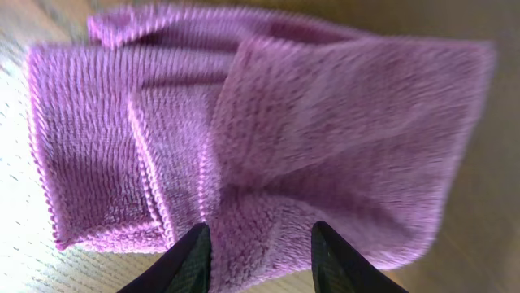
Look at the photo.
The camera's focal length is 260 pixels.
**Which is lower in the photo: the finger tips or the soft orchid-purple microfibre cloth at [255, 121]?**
the finger tips

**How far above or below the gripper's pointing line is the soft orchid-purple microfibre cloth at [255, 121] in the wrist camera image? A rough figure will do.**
up 32mm

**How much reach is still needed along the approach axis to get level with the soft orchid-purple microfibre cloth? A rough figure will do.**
39mm

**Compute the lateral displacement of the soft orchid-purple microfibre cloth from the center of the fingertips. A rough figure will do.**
left 1mm

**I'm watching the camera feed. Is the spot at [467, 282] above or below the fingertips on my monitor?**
below

